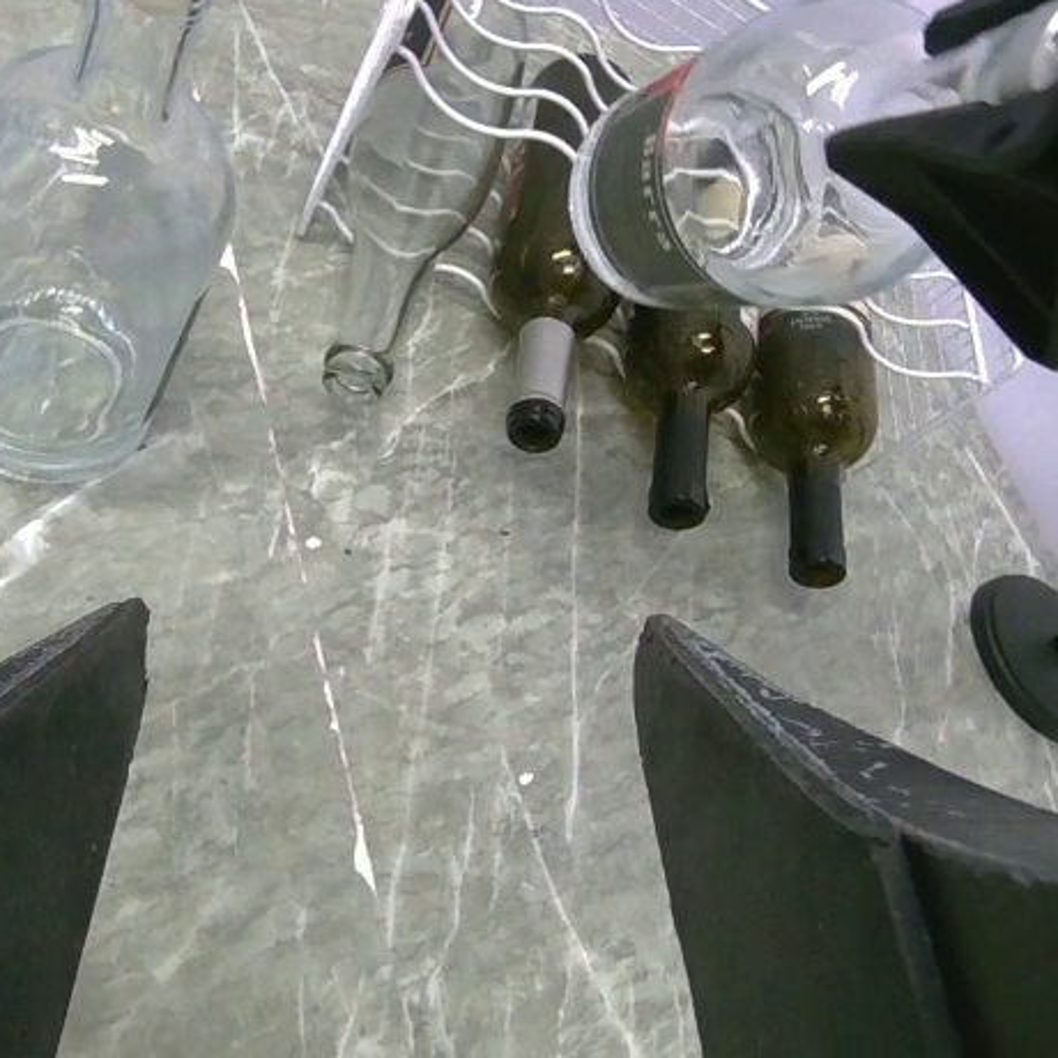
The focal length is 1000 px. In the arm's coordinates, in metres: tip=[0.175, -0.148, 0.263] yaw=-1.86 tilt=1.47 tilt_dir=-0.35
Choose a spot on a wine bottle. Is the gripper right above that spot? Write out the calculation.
Wine bottle: pixel (686, 362)
Spot straight below the gripper: (66, 912)
Offset right in the image ~ 0.259 m
Offset up in the image ~ 0.297 m
Image right, in the arm's axes = (cos(yaw), sin(yaw)) = (cos(-1.86), sin(-1.86)) = (-0.285, -0.958)
Image up, in the arm's axes = (-sin(yaw), cos(yaw)) = (0.958, -0.285)
Move = offset right * image right + offset up * image up = 0.259 * (-0.285, -0.958) + 0.297 * (0.958, -0.285) = (0.211, -0.333) m
New position = tip + move = (0.175, -0.148) + (0.211, -0.333) = (0.386, -0.481) m
Length of the move = sqrt(0.211**2 + (-0.333)**2) = 0.394 m
Lined up (within 0.02 m)? 0.394 >= 0.02, so no
